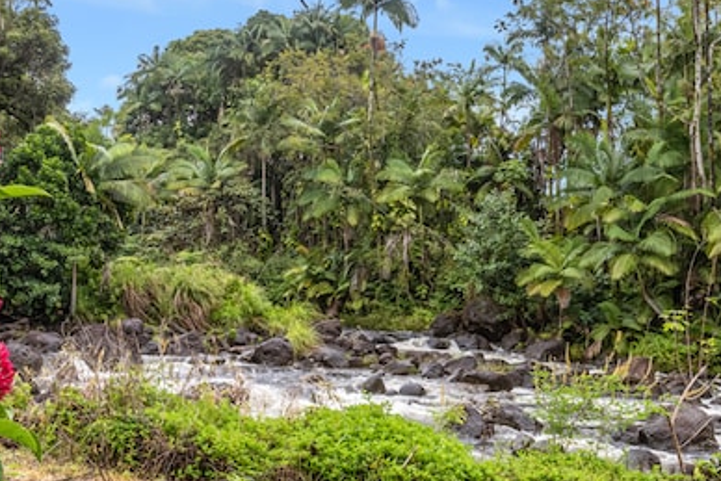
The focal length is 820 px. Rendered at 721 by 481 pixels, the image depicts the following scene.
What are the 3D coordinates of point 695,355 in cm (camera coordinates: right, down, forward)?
(662, 230, 1656)

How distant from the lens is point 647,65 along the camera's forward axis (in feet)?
70.1

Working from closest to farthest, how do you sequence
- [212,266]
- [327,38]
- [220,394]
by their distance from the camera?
[220,394], [212,266], [327,38]

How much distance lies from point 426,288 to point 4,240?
11657 mm

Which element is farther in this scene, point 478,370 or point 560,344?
point 560,344

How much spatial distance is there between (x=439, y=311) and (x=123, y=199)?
29.8 ft

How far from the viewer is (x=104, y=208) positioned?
20817 millimetres

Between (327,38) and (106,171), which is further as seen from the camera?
(327,38)

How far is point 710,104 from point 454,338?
7.57 metres

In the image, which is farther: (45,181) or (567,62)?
(567,62)

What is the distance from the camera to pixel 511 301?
19.5m

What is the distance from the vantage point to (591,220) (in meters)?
19.5

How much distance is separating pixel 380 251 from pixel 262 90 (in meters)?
7.30

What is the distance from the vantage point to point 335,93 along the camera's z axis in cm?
2715

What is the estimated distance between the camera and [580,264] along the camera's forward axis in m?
17.7

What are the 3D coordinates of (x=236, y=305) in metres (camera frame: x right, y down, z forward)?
(-3.07, 1.61, 20.10)

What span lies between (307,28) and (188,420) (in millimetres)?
34626

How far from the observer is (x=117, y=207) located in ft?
69.8

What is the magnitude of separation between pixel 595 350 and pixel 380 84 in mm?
12222

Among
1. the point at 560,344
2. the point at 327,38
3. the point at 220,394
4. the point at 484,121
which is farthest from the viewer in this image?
the point at 327,38

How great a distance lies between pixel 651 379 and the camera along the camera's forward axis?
569 inches

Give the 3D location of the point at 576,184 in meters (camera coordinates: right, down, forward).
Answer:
(4.87, -1.24, 19.00)

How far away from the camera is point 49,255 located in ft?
62.8
